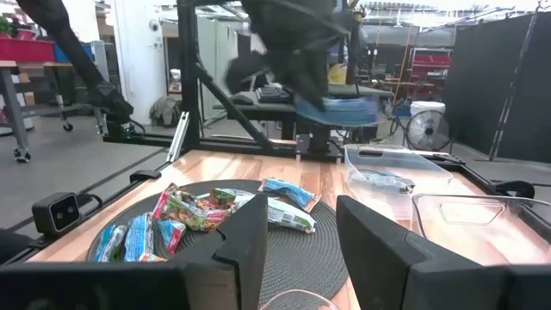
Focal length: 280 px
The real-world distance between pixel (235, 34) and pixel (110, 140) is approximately 3.5 m.
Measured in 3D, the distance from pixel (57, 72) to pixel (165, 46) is 1.6 m.
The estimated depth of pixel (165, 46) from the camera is 4.4 m.
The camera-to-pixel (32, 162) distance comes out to 2.6 m.
